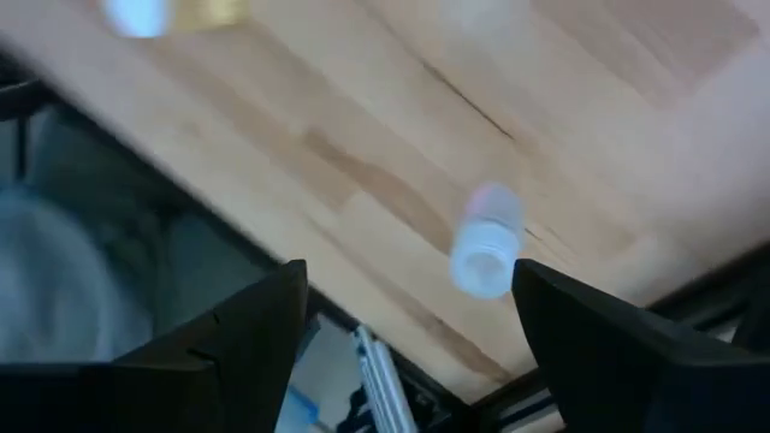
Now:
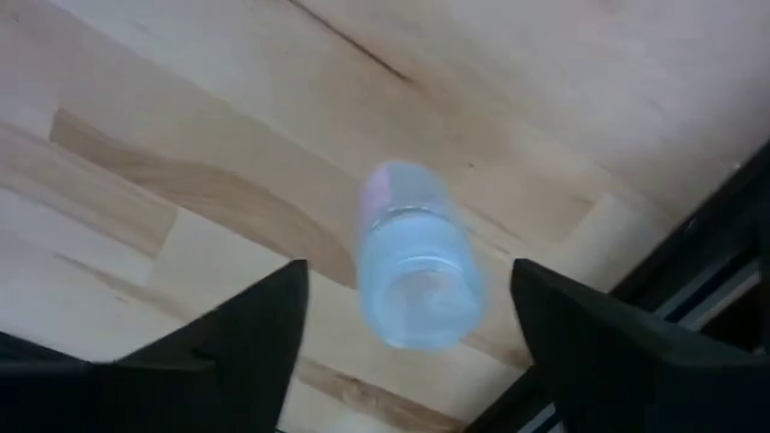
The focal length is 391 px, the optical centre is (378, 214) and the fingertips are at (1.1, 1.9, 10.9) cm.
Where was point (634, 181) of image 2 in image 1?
[673, 231]
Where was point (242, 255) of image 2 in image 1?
[386, 223]
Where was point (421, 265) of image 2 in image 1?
[487, 251]
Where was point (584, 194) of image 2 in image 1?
[630, 231]
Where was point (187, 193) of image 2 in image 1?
[365, 181]
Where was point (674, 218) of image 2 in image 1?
[703, 266]
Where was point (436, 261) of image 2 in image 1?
[496, 251]
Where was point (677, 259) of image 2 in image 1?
[698, 296]
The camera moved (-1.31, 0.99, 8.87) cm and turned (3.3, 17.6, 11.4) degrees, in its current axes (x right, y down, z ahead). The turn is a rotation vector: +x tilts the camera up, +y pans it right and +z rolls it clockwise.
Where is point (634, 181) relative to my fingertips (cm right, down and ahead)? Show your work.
In image 1: (673, 231)
Lens distortion: small
With the camera's turn undone = (673, 231) rotated by (-3.3, -17.6, -11.4) degrees = (517, 210)
Parallax in x = 517 − 634 = -117 px
Pixels from centre = 517 − 378 = 139 px
Depth = (focal length × move right − pixels from centre × move ahead) / parallax = (391 × (-1.31) − 139 × 8.87) / (-117) = (-512.21 − 1232.93) / (-117) = -1745.14 / (-117) = 14.9 cm
Right of the camera ≈ 9.9 cm
Down from the camera ≈ -1.3 cm
Offset = (right, down, depth) − fingertips = (9.9, -1.3, 14.9) − (1.1, 1.9, 10.9) = (8.8, -3.2, 4.0) cm
Between the fingers? no
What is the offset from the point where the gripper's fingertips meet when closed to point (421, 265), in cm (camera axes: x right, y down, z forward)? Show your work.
In image 1: (487, 251)
Lens distortion: small
With the camera's turn undone = (487, 251) rotated by (-3.3, -17.6, -11.4) degrees = (372, 262)
Parallax in x = 372 − 421 = -49 px
Pixels from centre = 372 − 378 = -6 px
Depth = (focal length × move right − pixels from centre × move ahead) / parallax = (391 × (-1.31) − (-6) × 8.87) / (-49) = (-512.21 − (-53.22)) / (-49) = -458.99 / (-49) = 9.4 cm
Right of the camera = (x − centre x) × depth / focal length = (421 − 378) × 9.4 / 391 = 1.0 cm
Down from the camera = (y − centre y) × depth / focal length = (265 − 214) × 9.4 / 391 = 1.2 cm
Offset = (right, down, depth) − fingertips = (1.0, 1.2, 9.4) − (1.1, 1.9, 10.9) = (-0.1, -0.7, -1.5) cm
Between the fingers? maybe
